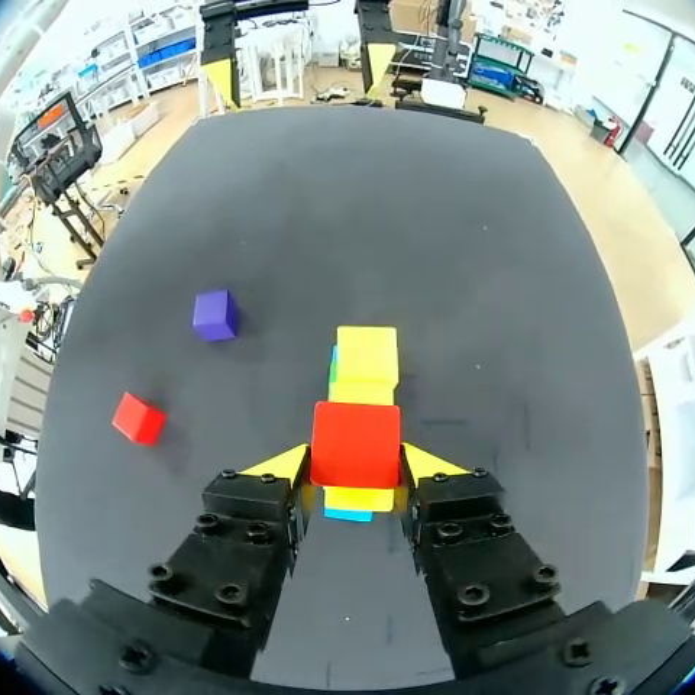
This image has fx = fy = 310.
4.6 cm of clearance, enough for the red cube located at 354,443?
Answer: yes
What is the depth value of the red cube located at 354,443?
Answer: 10 cm
